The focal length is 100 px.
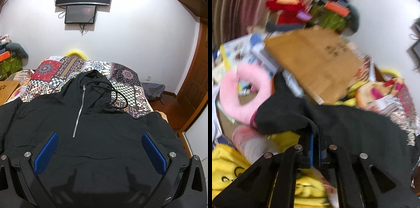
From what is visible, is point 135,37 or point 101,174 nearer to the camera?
point 101,174

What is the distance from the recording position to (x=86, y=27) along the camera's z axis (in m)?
1.00

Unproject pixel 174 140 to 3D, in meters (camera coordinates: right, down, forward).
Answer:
(0.258, 0.131, 0.275)

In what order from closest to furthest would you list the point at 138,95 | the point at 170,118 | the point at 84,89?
the point at 84,89
the point at 138,95
the point at 170,118

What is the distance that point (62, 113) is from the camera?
318 millimetres

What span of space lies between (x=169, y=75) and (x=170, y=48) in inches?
20.90

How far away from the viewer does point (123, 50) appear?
1256 mm

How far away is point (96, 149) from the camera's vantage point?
247mm

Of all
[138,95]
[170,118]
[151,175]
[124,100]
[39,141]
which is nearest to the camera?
[151,175]

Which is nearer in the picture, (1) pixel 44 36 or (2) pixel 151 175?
(2) pixel 151 175

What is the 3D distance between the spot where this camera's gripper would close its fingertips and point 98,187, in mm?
135

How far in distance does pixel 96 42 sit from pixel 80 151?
4.417ft

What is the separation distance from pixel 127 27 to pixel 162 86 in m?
1.04

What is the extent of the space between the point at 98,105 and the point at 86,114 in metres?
0.06

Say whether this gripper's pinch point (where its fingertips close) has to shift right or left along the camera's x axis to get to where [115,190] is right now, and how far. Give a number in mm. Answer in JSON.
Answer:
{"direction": "right", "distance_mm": 31}

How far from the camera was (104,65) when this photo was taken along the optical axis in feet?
2.21

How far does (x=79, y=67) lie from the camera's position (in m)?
0.63

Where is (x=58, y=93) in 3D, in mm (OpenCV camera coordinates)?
(-174, -41, 349)

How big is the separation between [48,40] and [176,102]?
99.60 inches

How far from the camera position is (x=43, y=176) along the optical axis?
14.3 cm

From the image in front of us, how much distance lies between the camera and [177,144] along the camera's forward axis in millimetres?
266

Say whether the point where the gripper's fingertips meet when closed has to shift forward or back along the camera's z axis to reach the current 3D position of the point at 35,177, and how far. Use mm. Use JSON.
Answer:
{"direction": "back", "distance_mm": 89}

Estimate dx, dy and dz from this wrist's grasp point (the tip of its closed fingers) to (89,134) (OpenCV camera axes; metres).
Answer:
(-0.039, 0.055, 0.160)

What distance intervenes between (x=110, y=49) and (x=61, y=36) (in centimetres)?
73.4

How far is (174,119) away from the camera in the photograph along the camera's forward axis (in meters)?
1.24

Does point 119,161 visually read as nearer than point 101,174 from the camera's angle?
No

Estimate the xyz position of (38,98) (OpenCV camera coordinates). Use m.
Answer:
(-0.258, -0.022, 0.325)
